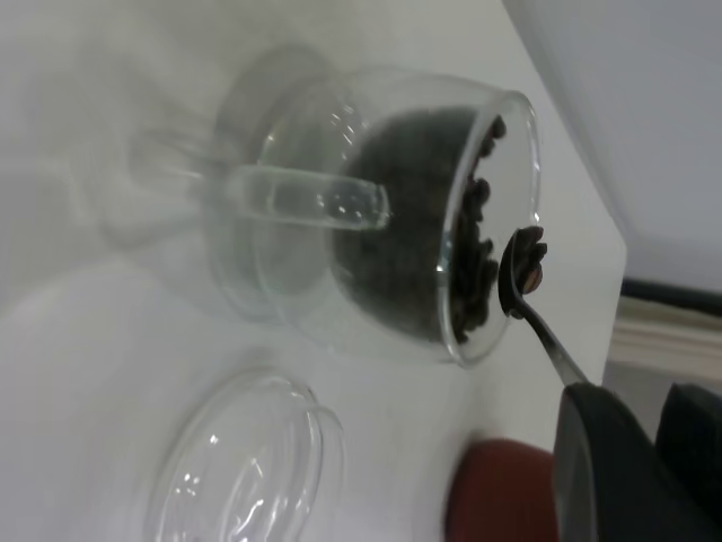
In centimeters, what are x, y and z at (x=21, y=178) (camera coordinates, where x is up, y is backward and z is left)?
(2.3, -16.2, 8.1)

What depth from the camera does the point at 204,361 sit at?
0.751 feet

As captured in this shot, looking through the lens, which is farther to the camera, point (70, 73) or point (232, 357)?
point (232, 357)

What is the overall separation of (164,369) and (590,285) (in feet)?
2.162

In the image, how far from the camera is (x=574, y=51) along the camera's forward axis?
0.468m

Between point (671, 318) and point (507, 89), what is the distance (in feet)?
3.464

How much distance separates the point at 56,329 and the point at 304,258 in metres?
0.102

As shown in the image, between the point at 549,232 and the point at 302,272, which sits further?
the point at 549,232

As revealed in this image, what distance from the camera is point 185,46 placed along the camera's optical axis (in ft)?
0.652

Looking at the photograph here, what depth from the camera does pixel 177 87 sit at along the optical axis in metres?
0.199

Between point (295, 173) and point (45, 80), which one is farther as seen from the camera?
point (295, 173)

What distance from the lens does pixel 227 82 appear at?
8.48 inches

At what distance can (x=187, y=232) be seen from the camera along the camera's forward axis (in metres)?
0.212

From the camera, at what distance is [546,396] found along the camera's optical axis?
2.255 feet

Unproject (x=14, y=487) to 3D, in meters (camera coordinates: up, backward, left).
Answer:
(-0.052, -0.175, 0.089)

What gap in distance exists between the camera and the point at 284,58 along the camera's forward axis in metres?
0.238

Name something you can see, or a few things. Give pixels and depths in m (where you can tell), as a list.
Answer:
- coffee cup [385,216]: 0.195 m
- spoon [525,271]

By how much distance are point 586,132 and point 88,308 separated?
510mm
